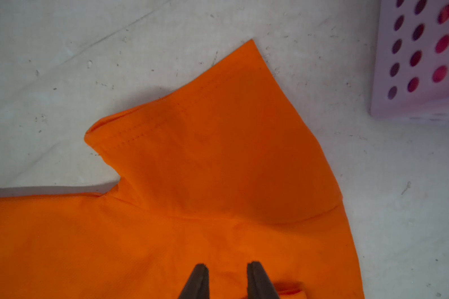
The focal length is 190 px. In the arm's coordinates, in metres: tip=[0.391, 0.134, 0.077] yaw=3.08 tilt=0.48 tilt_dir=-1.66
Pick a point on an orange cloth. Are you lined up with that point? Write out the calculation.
Orange cloth: at (225, 195)
Going straight down, the gripper lands at: (227, 234)
Gap right in the image: about -0.002 m
Gap up in the image: about 0.029 m
Image right, in the arm's axes = (cos(yaw), sin(yaw)) = (cos(3.08), sin(3.08)) = (-0.998, 0.062)
Image up, in the arm's axes = (-sin(yaw), cos(yaw)) = (-0.062, -0.998)
Move = gap right * image right + gap up * image up = -0.002 * (-0.998, 0.062) + 0.029 * (-0.062, -0.998) = (0.000, -0.029) m
Target = tip + move = (0.391, 0.134) + (0.000, -0.029) = (0.391, 0.105) m
Length of the move = sqrt(0.000^2 + (-0.029)^2) = 0.029 m
Lined up (within 0.02 m)? 0.029 >= 0.02, so no
